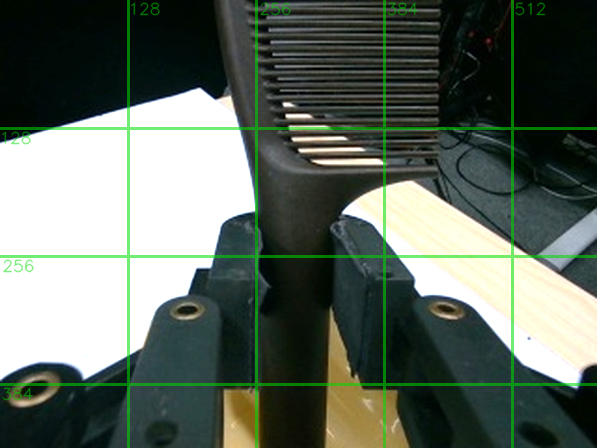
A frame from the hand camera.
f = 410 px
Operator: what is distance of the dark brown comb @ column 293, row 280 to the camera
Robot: 0.086 metres
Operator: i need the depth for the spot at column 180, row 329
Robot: 0.060 metres
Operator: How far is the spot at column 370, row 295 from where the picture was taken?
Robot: 0.073 metres
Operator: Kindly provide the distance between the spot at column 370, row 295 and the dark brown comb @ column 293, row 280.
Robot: 0.019 metres
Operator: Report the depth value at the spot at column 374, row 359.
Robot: 0.075 metres
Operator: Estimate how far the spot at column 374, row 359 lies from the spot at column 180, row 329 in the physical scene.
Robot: 0.036 metres
